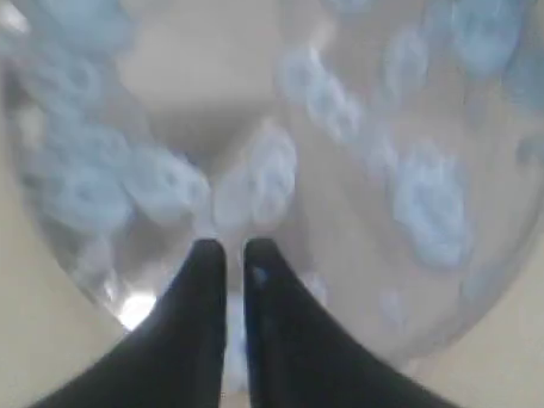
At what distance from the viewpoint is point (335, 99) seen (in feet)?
0.74

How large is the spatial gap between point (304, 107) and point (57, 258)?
0.11 meters

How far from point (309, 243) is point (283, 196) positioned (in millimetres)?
21

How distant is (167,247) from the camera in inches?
8.80

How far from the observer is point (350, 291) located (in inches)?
9.13

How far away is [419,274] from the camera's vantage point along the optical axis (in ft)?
0.77

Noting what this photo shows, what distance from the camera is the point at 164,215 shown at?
0.730ft

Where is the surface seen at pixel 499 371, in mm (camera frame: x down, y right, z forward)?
(65, 88, 240)

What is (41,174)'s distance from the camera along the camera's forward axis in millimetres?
217

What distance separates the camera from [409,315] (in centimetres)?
23.5

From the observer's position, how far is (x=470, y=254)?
23.6 centimetres

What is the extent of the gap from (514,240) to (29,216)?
0.614ft

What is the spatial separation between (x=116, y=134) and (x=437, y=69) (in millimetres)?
126

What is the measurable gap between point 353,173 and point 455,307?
0.07 meters

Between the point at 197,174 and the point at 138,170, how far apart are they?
0.073ft

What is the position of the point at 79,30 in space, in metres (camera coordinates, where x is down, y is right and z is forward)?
(-0.065, -0.072, 0.214)

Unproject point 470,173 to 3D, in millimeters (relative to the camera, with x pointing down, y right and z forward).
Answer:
(-12, 77, 234)

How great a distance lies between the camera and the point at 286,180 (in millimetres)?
226
